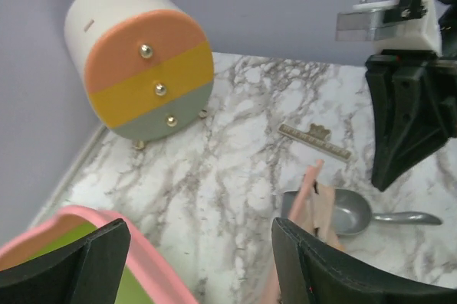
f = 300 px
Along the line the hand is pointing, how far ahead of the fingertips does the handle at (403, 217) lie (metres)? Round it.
Roughly 0.16 m ahead of the tips.
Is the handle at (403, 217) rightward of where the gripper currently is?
Yes
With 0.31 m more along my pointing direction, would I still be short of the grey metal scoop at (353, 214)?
No
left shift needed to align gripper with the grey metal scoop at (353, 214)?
No
